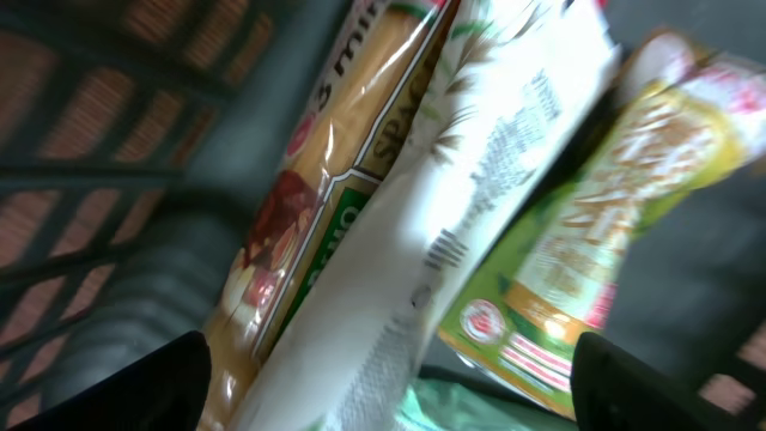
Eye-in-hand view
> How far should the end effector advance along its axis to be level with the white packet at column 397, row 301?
~1.0 cm
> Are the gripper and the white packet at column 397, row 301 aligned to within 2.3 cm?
yes
